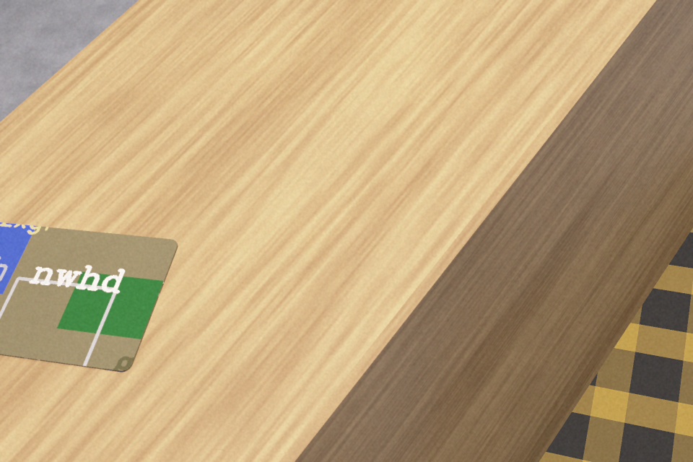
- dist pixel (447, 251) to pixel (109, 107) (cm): 16
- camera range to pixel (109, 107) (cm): 39
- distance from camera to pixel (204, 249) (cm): 34
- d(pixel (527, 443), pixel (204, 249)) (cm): 27
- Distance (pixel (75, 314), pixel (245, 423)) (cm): 8
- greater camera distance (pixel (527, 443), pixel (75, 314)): pixel (527, 443)
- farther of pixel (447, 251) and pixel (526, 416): pixel (526, 416)
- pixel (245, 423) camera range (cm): 29
